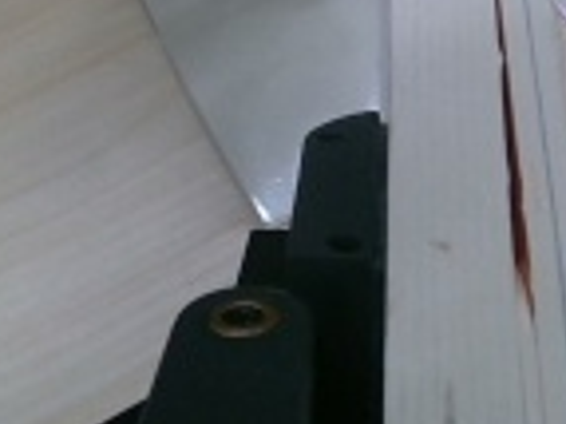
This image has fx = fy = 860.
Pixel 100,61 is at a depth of 330 mm.
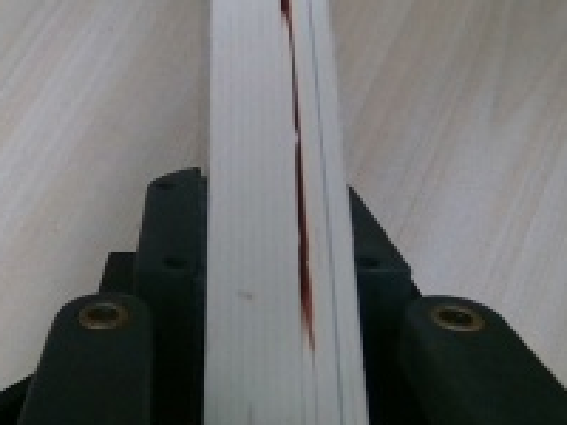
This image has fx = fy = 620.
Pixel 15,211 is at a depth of 194 mm.
